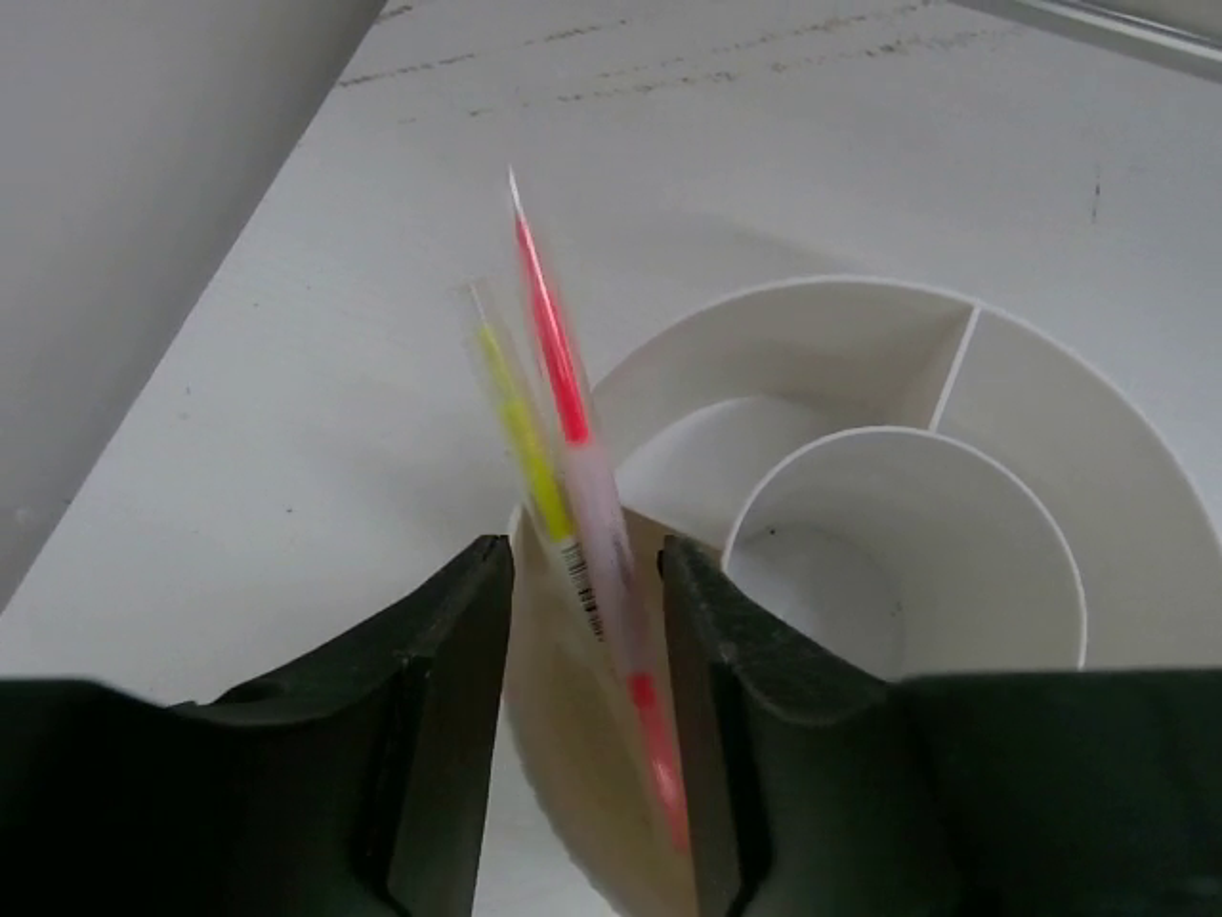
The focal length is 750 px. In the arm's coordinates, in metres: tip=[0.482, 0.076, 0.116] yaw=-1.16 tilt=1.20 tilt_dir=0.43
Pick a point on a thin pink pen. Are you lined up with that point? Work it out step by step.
Thin pink pen: pixel (566, 392)
Going straight down, the gripper lands at: (587, 550)
Gap right in the picture ≈ -0.003 m
Gap up in the picture ≈ 0.028 m
Picture right, in the arm's axes = (cos(yaw), sin(yaw)) = (cos(-1.16), sin(-1.16)) = (0.399, -0.917)
Picture up, in the arm's axes = (-sin(yaw), cos(yaw)) = (0.917, 0.399)
Move = gap right · picture right + gap up · picture up = -0.003 · (0.399, -0.917) + 0.028 · (0.917, 0.399) = (0.024, 0.014) m
New position = tip + move = (0.482, 0.076) + (0.024, 0.014) = (0.506, 0.090) m
Distance to move = √(0.024² + 0.014²) = 0.028 m
Lined up (within 0.02 m)? 0.028 ≥ 0.02, so no
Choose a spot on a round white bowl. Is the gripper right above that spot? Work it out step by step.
Round white bowl: pixel (1070, 478)
Going straight down, the gripper lands at: (587, 550)
Gap right in the picture ≈ 0.108 m
Gap up in the picture ≈ 0.018 m
Picture right, in the arm's axes = (cos(yaw), sin(yaw)) = (cos(-1.16), sin(-1.16)) = (0.399, -0.917)
Picture up, in the arm's axes = (-sin(yaw), cos(yaw)) = (0.917, 0.399)
Move = gap right · picture right + gap up · picture up = 0.108 · (0.399, -0.917) + 0.018 · (0.917, 0.399) = (0.060, -0.092) m
New position = tip + move = (0.482, 0.076) + (0.060, -0.092) = (0.542, -0.016) m
Distance to move = √(0.060² + (-0.092)²) = 0.110 m
Lined up (within 0.02 m)? 0.110 ≥ 0.02, so no
